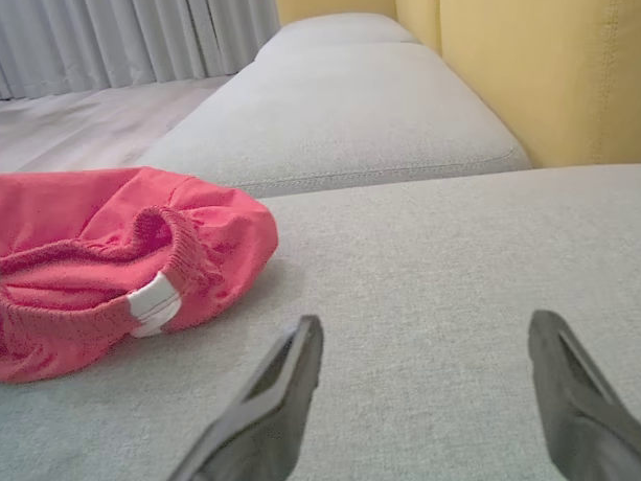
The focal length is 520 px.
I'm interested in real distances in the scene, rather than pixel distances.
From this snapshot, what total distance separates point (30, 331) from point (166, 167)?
46.8cm

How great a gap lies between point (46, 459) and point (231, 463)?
19.5 centimetres

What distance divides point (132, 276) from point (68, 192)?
9.2 centimetres

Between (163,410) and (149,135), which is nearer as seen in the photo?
(163,410)

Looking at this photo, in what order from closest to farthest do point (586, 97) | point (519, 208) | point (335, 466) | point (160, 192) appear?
1. point (335, 466)
2. point (160, 192)
3. point (519, 208)
4. point (586, 97)

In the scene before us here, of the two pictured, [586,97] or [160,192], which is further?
[586,97]

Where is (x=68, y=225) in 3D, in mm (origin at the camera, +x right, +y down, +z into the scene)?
(-146, -8, 336)

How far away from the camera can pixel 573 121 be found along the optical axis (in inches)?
24.63

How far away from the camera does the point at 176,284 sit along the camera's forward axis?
0.27 m

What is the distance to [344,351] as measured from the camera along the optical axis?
255 mm

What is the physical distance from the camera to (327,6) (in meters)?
2.79

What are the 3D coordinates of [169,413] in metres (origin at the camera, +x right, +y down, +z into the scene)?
(-0.067, 0.078, 0.240)

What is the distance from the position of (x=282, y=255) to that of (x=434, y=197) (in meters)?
0.15

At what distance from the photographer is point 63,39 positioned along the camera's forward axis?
3.76 meters

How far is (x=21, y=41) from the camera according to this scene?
3767 mm

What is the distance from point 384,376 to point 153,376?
11.3 cm

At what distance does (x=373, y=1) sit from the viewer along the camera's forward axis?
2.71 meters

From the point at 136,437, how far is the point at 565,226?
0.29 meters

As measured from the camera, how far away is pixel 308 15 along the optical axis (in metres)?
2.84

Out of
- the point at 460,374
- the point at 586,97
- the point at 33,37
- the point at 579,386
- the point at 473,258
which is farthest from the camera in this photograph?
the point at 33,37

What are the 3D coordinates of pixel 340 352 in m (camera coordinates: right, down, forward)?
(0.010, 0.056, 0.255)

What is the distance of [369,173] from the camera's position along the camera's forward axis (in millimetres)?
644

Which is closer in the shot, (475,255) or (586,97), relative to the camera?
(475,255)
